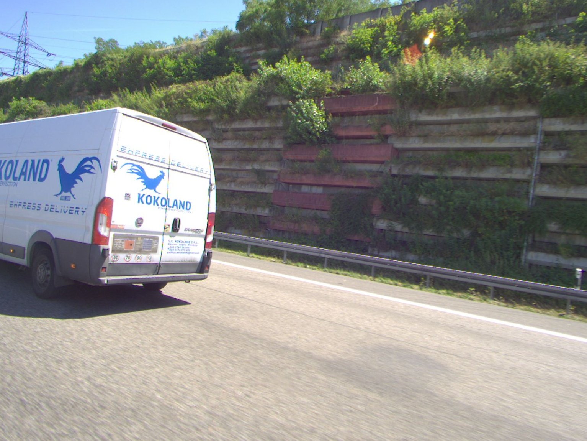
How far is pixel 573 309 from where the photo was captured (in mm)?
10507

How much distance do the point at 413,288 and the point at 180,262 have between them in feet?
30.5

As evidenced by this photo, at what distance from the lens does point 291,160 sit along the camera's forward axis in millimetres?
19739

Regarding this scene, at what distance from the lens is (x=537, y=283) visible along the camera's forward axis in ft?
40.8

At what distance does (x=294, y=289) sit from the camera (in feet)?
30.1

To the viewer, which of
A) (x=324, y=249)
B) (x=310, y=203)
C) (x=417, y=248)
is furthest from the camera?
(x=310, y=203)

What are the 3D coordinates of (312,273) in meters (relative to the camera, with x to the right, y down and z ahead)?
(0.66, 1.76, 13.06)

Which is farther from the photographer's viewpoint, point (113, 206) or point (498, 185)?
point (498, 185)

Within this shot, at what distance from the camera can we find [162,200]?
4.35 meters

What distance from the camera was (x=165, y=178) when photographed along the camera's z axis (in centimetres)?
436

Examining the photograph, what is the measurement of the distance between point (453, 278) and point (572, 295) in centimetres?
315

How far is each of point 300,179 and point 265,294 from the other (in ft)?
40.3

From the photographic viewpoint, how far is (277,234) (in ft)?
66.6

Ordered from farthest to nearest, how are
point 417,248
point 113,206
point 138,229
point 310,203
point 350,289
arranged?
point 310,203
point 417,248
point 350,289
point 113,206
point 138,229

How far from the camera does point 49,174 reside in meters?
5.77

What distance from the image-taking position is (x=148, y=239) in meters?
4.37

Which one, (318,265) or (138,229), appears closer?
(138,229)

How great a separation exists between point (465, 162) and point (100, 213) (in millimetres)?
14325

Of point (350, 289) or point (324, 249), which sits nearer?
point (350, 289)

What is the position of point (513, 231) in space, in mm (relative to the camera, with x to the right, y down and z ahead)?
(8167, 379, 13601)

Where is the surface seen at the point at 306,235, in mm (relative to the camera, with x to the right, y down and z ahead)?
(657, 732, 19208)

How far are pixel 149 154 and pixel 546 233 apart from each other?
13834 mm

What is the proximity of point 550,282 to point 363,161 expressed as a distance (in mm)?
9346
